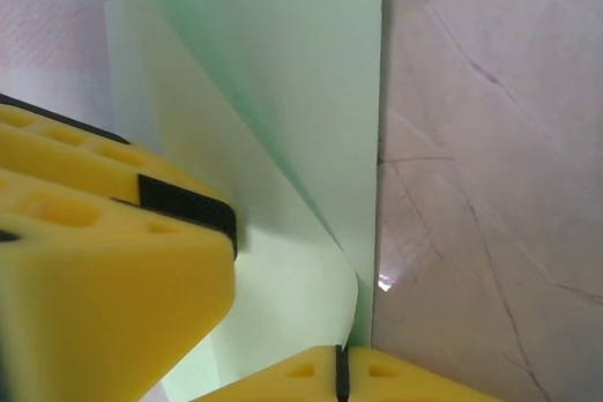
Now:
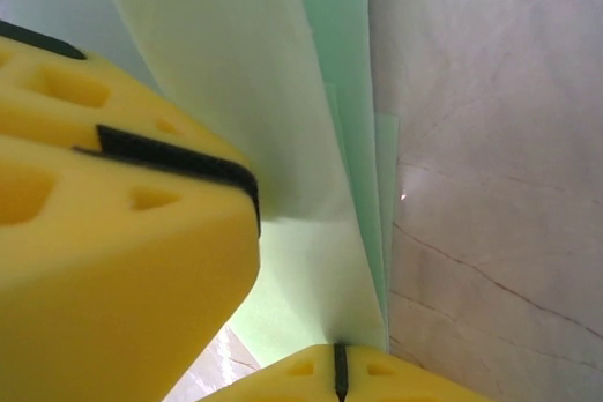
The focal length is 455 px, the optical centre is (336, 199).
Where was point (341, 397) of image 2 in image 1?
on the gripper
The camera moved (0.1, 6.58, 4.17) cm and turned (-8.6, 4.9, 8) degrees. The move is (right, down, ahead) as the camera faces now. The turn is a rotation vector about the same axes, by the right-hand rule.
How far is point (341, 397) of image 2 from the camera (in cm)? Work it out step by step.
Match in image 1: it moves with the camera, so can't triangulate
Depth ≈ 7.0 cm
